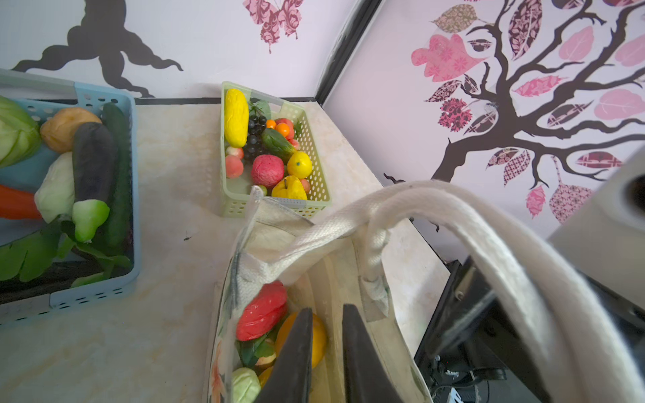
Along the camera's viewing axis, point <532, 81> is 20.1 in out.
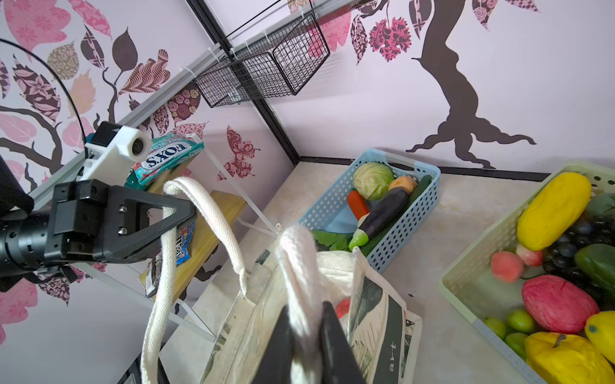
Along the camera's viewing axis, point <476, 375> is 13.4 in out.
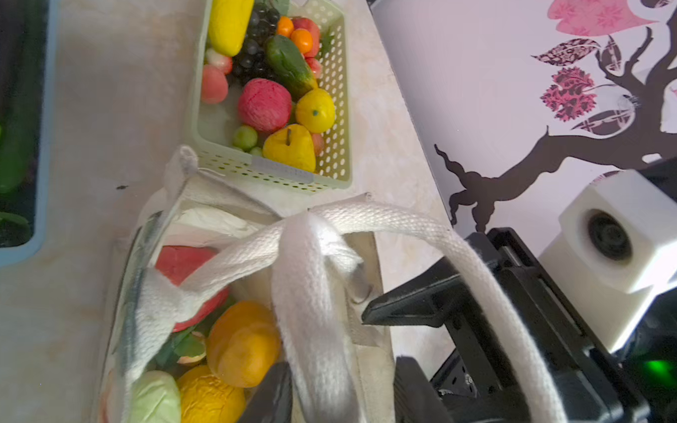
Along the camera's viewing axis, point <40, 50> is 10.4 in out.
